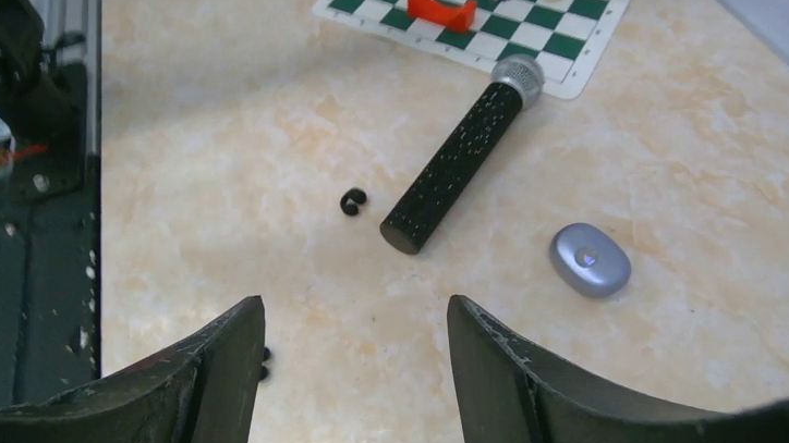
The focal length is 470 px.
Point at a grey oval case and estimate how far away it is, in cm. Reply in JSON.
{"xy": [591, 261], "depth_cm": 36.0}
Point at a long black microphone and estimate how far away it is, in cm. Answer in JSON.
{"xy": [511, 95], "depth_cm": 43.2}
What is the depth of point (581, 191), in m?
0.42
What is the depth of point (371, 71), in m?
0.52
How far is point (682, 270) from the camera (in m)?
0.38
